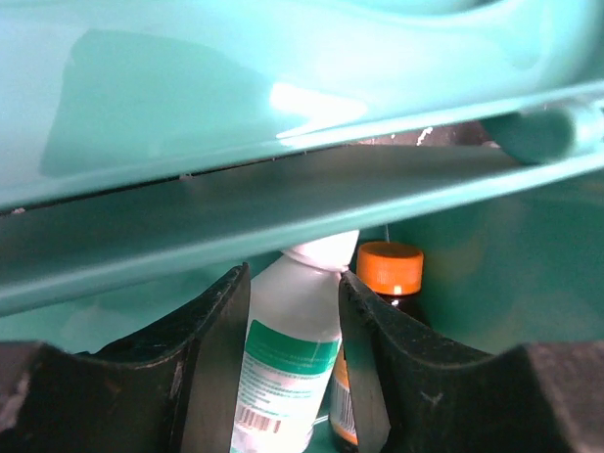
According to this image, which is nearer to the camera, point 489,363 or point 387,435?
point 489,363

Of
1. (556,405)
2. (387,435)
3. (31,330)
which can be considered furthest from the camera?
(31,330)

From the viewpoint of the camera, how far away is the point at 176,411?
0.198 ft

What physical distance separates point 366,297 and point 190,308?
0.049 m

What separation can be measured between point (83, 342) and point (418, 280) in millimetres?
157

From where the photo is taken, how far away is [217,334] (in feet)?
0.296

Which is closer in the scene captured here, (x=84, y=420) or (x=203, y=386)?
(x=84, y=420)

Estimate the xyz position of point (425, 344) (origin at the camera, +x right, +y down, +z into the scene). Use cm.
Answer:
(2.5, 2.4, 7.9)

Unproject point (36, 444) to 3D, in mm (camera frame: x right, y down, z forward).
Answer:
(-23, 19, 33)

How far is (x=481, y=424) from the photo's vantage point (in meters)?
0.038

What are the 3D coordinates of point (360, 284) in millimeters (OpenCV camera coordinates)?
(19, 19, 126)

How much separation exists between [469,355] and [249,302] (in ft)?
0.281

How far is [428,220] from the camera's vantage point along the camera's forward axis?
7.45 inches

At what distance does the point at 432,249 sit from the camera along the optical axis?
0.190 m

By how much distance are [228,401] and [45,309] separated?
10.4 centimetres

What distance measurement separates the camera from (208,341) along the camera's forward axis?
0.081 metres

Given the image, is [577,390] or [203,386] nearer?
[577,390]

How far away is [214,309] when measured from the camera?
0.101 m

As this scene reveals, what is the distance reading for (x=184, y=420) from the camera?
0.203ft

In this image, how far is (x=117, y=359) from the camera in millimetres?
66

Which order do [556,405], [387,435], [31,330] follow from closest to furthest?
[556,405] → [387,435] → [31,330]
